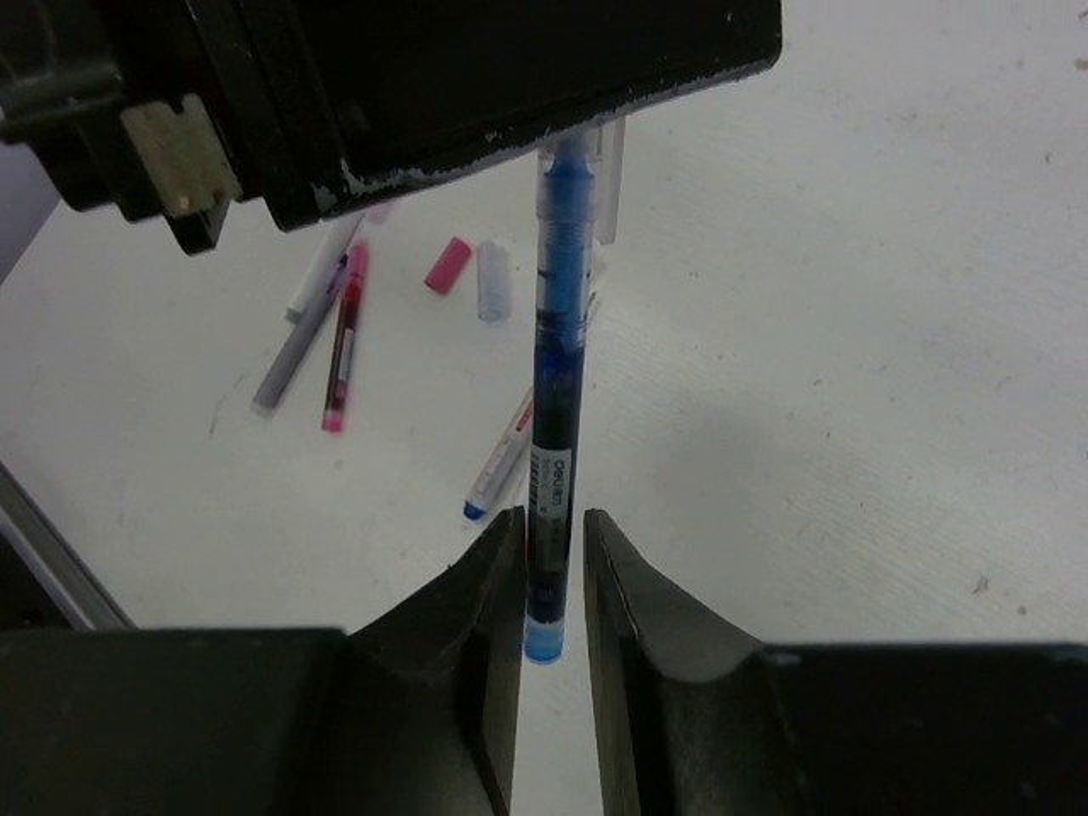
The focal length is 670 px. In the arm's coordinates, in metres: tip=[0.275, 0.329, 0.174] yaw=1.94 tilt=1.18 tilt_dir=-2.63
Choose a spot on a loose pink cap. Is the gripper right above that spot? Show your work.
Loose pink cap: at (447, 264)
Going straight down, the gripper lands at: (551, 499)
Error right in the picture ~ -0.114 m
Error up in the picture ~ 0.156 m
Picture right, in the arm's axes = (cos(yaw), sin(yaw)) = (cos(1.94), sin(1.94)) = (-0.361, 0.933)
Picture up, in the arm's axes = (-sin(yaw), cos(yaw)) = (-0.933, -0.361)
Move = error right * picture right + error up * picture up = -0.114 * (-0.361, 0.933) + 0.156 * (-0.933, -0.361) = (-0.104, -0.163) m
Goal = tip + move = (0.275, 0.329) + (-0.104, -0.163) = (0.171, 0.166) m
Distance to move = sqrt((-0.104)**2 + (-0.163)**2) = 0.193 m
Lined up (within 0.02 m)? 0.193 >= 0.02, so no
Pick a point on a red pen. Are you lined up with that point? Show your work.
Red pen: at (344, 340)
Going straight down, the gripper lands at: (551, 499)
Error right in the picture ~ -0.177 m
Error up in the picture ~ 0.120 m
Picture right, in the arm's axes = (cos(yaw), sin(yaw)) = (cos(1.94), sin(1.94)) = (-0.361, 0.933)
Picture up, in the arm's axes = (-sin(yaw), cos(yaw)) = (-0.933, -0.361)
Move = error right * picture right + error up * picture up = -0.177 * (-0.361, 0.933) + 0.120 * (-0.933, -0.361) = (-0.048, -0.208) m
Goal = tip + move = (0.275, 0.329) + (-0.048, -0.208) = (0.227, 0.121) m
Distance to move = sqrt((-0.048)**2 + (-0.208)**2) = 0.213 m
Lined up (within 0.02 m)? 0.213 >= 0.02, so no
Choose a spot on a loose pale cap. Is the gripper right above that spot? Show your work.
Loose pale cap: at (493, 281)
Going straight down, the gripper lands at: (551, 499)
Error right in the picture ~ -0.088 m
Error up in the picture ~ 0.142 m
Picture right, in the arm's axes = (cos(yaw), sin(yaw)) = (cos(1.94), sin(1.94)) = (-0.361, 0.933)
Picture up, in the arm's axes = (-sin(yaw), cos(yaw)) = (-0.933, -0.361)
Move = error right * picture right + error up * picture up = -0.088 * (-0.361, 0.933) + 0.142 * (-0.933, -0.361) = (-0.101, -0.133) m
Goal = tip + move = (0.275, 0.329) + (-0.101, -0.133) = (0.174, 0.196) m
Distance to move = sqrt((-0.101)**2 + (-0.133)**2) = 0.167 m
Lined up (within 0.02 m)? 0.167 >= 0.02, so no
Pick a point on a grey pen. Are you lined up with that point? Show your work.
Grey pen: at (298, 349)
Going straight down, the gripper lands at: (551, 499)
Error right in the picture ~ -0.209 m
Error up in the picture ~ 0.119 m
Picture right, in the arm's axes = (cos(yaw), sin(yaw)) = (cos(1.94), sin(1.94)) = (-0.361, 0.933)
Picture up, in the arm's axes = (-sin(yaw), cos(yaw)) = (-0.933, -0.361)
Move = error right * picture right + error up * picture up = -0.209 * (-0.361, 0.933) + 0.119 * (-0.933, -0.361) = (-0.036, -0.238) m
Goal = tip + move = (0.275, 0.329) + (-0.036, -0.238) = (0.239, 0.091) m
Distance to move = sqrt((-0.036)**2 + (-0.238)**2) = 0.241 m
Lined up (within 0.02 m)? 0.241 >= 0.02, so no
